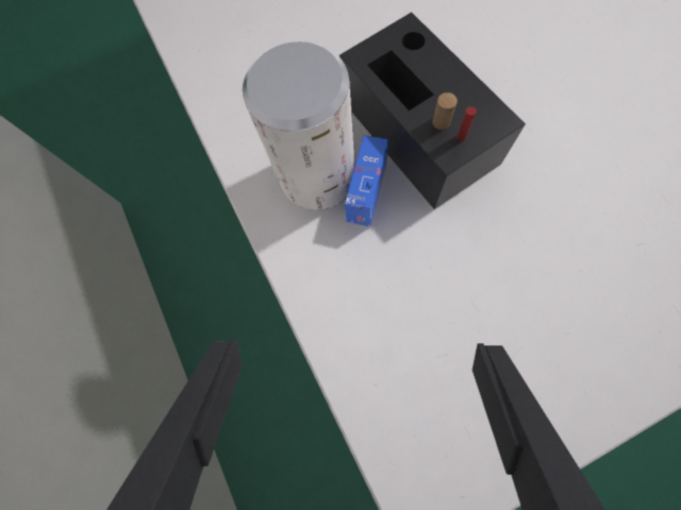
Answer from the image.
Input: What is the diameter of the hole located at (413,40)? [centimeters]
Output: Approximately 2 centimetres
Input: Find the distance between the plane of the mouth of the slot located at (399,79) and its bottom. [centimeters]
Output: Approximately 4 centimetres
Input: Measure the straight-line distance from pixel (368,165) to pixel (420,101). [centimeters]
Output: Approximately 7 centimetres
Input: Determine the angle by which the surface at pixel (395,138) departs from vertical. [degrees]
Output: Approximately 0 deg
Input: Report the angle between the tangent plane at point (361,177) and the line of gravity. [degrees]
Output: Approximately 90 deg
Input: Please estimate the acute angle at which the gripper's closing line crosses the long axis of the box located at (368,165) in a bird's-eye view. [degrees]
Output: Approximately 77 deg
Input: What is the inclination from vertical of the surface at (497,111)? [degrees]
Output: Approximately 90 deg
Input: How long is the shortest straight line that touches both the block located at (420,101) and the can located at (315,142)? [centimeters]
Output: Approximately 3 centimetres
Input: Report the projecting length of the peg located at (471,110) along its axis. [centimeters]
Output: Approximately 3 centimetres
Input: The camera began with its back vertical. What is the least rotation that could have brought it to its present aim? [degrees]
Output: Approximately 72 deg
